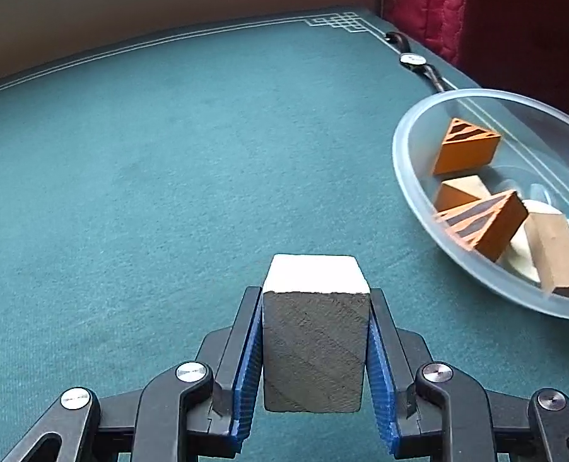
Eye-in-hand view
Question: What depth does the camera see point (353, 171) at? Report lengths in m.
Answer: 0.276 meters.

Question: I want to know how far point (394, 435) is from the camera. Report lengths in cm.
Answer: 6.8 centimeters.

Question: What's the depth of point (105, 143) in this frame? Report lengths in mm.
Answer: 299 millimeters.

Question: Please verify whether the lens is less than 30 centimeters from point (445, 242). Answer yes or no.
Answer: Yes.

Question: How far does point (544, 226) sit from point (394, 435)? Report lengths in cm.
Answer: 18.9 centimeters.

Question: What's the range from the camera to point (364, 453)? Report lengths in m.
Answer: 0.157 meters.

